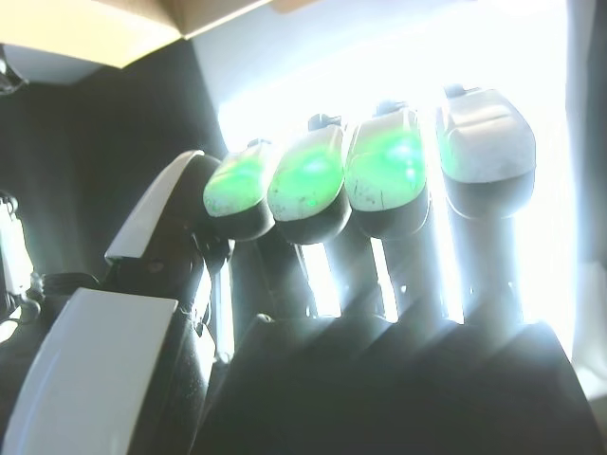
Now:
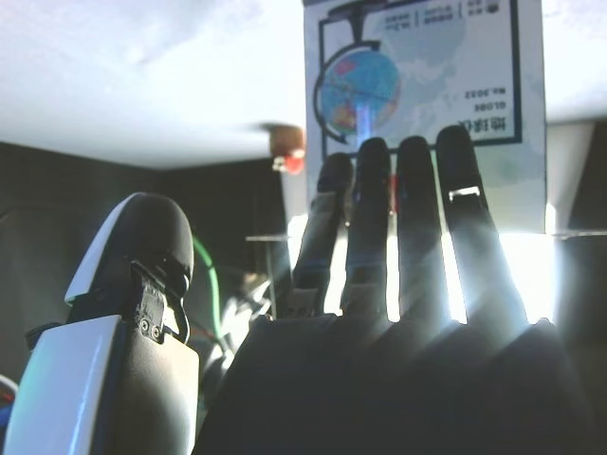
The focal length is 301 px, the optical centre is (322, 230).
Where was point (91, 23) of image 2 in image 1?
out of view
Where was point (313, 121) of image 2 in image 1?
out of view
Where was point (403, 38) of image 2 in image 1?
out of view
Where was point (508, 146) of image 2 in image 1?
out of view
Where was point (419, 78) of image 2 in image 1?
out of view
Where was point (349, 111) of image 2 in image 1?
out of view
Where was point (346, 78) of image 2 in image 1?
out of view
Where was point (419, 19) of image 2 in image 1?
out of view
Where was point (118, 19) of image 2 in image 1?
out of view
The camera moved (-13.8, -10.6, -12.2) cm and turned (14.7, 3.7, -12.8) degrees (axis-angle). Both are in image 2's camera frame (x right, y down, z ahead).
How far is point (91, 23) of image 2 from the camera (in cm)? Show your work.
In image 1: out of view, so can't triangulate
Depth: about 23.5 cm
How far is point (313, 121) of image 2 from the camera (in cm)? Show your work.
In image 1: out of view, so can't triangulate
Depth: about 22.1 cm
